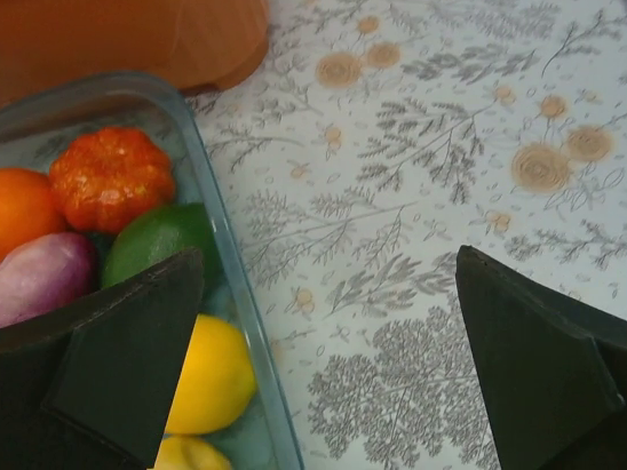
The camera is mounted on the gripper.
> Scanning sideways across the image, starting from which edge, left or right, would the purple onion located at (47, 272) turn up sooner? Answer in JSON.
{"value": "left"}
> If the robot grabbed the purple onion located at (47, 272) when it meant to grab the yellow lemon located at (216, 384), did it err to the left or right? Answer in JSON.
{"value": "left"}
> Holding the yellow lemon located at (216, 384) still, which way must the gripper be shifted, right or left as the camera sees it, to end up at the yellow lemon located at (216, 384)? Answer in JSON.
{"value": "left"}
